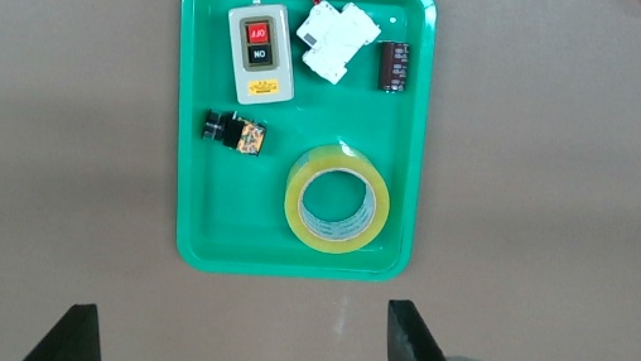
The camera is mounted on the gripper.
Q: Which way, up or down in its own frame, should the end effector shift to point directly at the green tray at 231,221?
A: down
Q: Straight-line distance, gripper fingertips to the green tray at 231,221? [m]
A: 0.412 metres
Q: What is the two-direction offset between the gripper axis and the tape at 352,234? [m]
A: 0.092 metres right, 0.085 metres down
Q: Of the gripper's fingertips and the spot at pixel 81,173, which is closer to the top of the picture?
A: the spot at pixel 81,173
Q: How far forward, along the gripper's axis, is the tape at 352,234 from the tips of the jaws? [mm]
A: 356 millimetres
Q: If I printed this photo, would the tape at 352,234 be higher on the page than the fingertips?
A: yes
